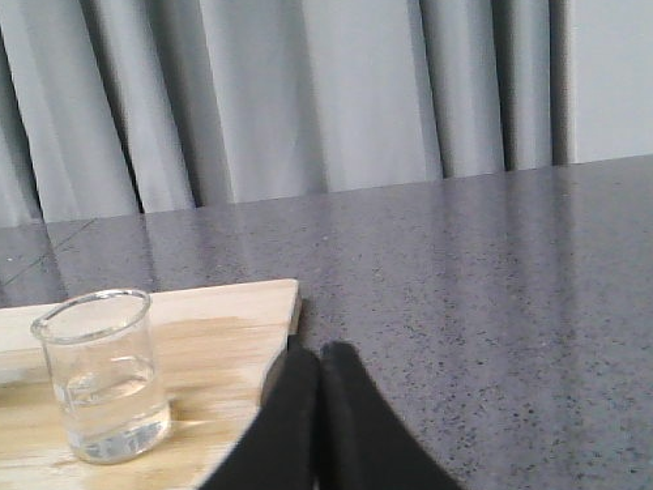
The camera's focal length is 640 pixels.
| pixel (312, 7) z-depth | 70.6 centimetres |
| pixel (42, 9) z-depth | 69.3 centimetres |
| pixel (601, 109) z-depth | 70.5 centimetres |
